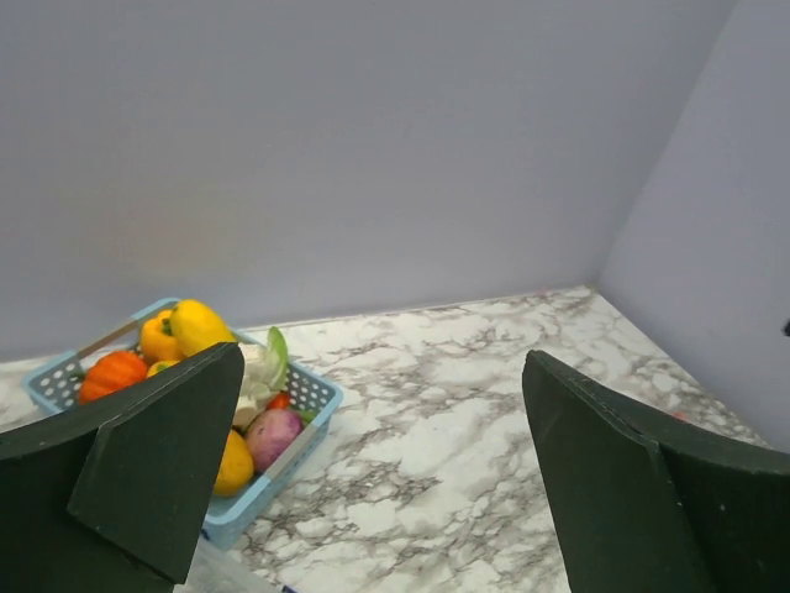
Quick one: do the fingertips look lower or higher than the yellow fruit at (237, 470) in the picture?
higher
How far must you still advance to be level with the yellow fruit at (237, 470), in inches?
4.3 inches
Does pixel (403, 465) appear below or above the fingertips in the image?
below
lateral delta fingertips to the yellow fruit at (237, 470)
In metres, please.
0.163 metres left
